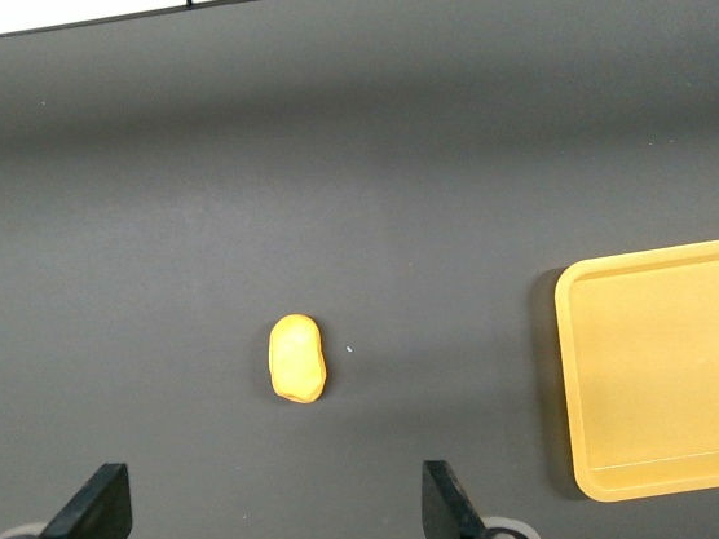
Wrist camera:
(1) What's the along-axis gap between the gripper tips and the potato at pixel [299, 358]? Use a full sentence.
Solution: The gripper's remaining advance to be level with the potato at pixel [299, 358] is 0.342 meters.
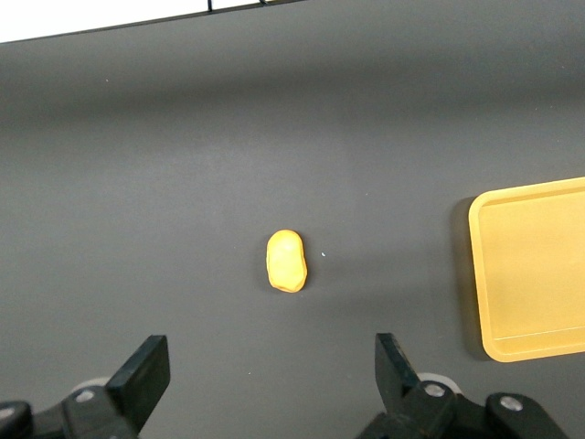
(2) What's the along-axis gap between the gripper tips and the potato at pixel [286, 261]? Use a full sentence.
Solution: The gripper's remaining advance to be level with the potato at pixel [286, 261] is 0.342 meters.
